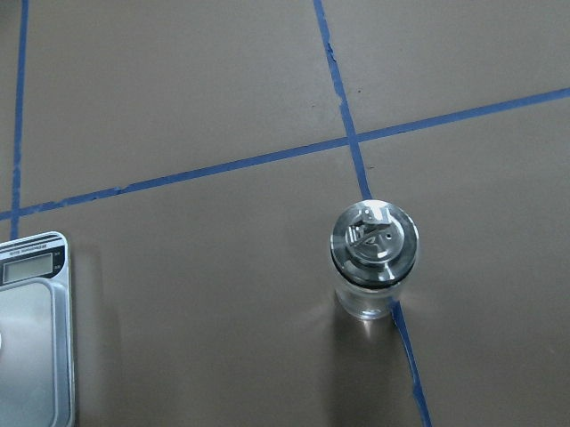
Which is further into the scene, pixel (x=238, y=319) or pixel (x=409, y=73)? pixel (x=409, y=73)
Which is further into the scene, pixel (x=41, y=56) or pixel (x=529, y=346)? pixel (x=41, y=56)
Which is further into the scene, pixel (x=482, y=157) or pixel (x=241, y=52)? pixel (x=241, y=52)
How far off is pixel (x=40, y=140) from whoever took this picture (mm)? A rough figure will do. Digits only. 501
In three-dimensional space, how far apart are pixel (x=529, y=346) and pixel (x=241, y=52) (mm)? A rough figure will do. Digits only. 439
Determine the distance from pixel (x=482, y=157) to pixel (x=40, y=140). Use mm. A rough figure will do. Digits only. 508
